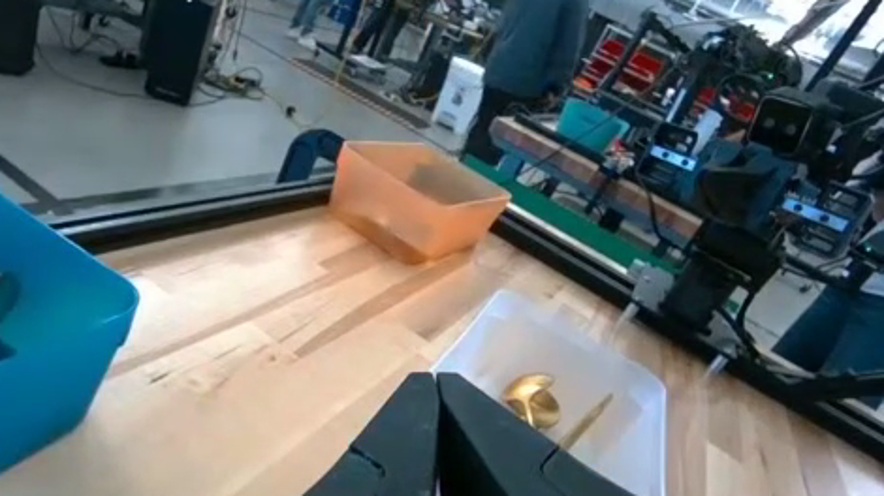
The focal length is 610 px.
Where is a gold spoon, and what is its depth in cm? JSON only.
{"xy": [531, 401], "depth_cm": 41.2}
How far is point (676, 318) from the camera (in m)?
0.692
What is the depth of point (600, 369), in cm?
41.7
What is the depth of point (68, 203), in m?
2.139
